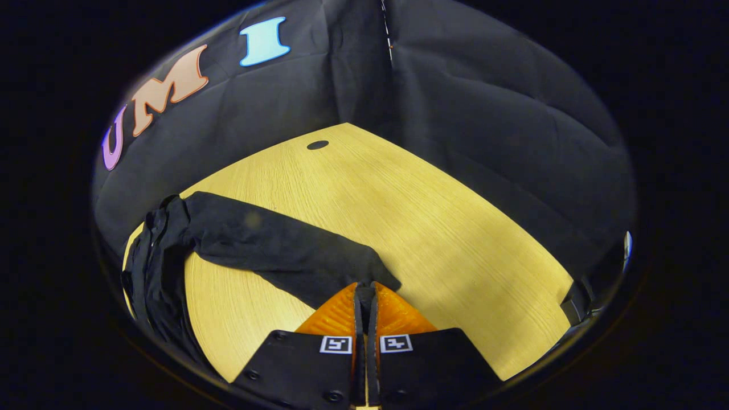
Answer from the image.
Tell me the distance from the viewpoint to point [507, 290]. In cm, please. 13 cm.
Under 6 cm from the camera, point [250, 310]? No.
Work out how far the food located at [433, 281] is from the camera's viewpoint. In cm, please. I can't see the food here.
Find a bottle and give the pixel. I don't see any bottle in this image.
